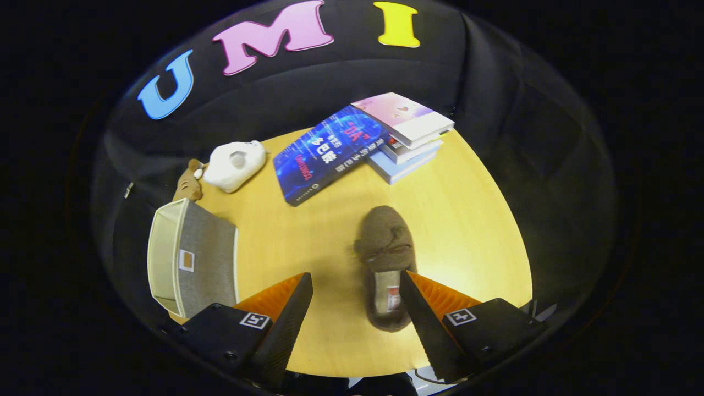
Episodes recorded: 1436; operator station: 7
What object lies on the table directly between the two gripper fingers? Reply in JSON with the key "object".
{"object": "shoe"}

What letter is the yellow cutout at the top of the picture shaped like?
It is shaped like a capital letter I.

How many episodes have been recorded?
1436 episodes

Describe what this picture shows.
A gripper reaches over a light wooden table holding a brown shoe, some books, a grey box-like item and a white object, with colourful letters on a dark backdrop behind.

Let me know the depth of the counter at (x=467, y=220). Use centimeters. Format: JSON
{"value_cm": 32.2}

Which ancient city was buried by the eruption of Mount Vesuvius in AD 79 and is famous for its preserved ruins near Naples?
The city was Pompeii.

